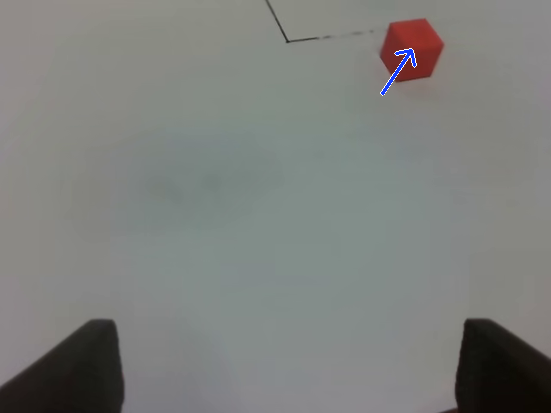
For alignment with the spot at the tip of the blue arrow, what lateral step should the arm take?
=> 11.9 centimetres right
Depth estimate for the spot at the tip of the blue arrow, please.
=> 48.5 centimetres
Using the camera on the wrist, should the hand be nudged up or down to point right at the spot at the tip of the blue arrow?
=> Up
